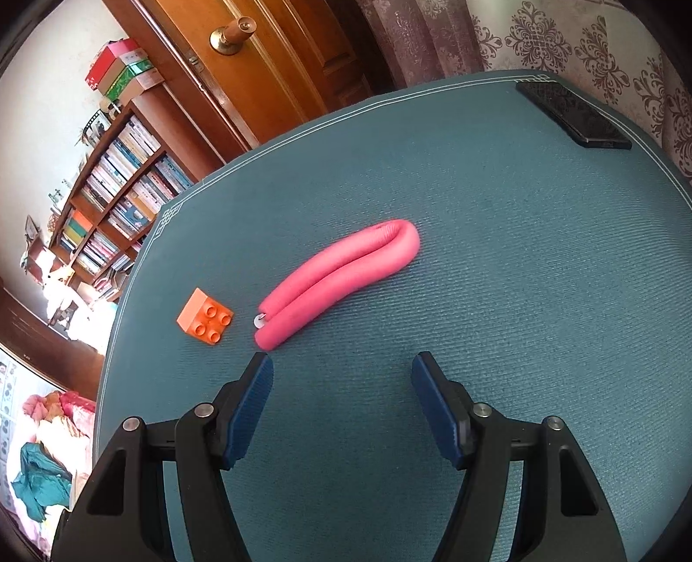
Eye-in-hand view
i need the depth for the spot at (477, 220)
155 mm
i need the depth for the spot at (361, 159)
240 mm
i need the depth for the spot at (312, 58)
483 mm
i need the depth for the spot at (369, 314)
152 mm
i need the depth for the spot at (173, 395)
179 mm
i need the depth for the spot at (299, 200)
242 mm
